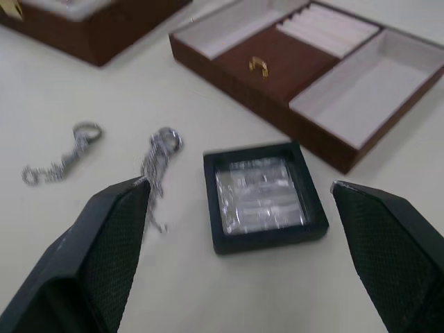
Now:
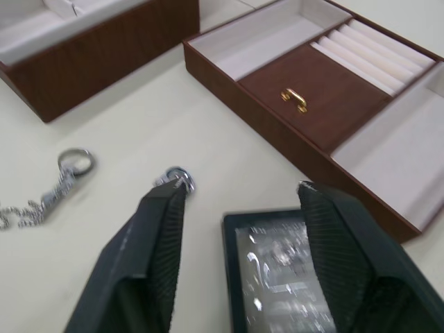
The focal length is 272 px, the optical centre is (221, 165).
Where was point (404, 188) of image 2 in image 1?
[355, 129]
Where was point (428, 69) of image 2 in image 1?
[373, 34]
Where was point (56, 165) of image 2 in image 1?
[72, 135]
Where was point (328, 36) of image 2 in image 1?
[291, 18]
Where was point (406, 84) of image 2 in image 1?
[354, 48]
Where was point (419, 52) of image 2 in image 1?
[367, 22]
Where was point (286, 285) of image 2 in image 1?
[255, 200]
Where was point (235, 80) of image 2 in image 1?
[210, 59]
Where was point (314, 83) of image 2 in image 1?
[275, 54]
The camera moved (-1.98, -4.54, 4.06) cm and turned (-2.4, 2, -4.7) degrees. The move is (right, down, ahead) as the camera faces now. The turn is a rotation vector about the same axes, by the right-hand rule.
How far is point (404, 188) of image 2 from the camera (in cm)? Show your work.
Match in image 1: (355, 129)
Lens distortion: small
Corrected for the turn = (355, 129) rotated by (2.4, -2, 4.7) degrees = (347, 129)
Shift in y = 129 - 188 = -59 px
Pixels from centre = 129 - 165 = -36 px
Depth = (focal length * move down - pixels from centre * move ahead) / shift = (272 * (-4.54) - (-36) * 4.06) / (-59) = (-1234.88 - (-146.16)) / (-59) = -1088.72 / (-59) = 18.5 cm
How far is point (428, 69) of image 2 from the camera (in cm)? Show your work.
Match in image 1: (373, 34)
Lens distortion: too large to triangulate
Estimated depth: about 21.5 cm
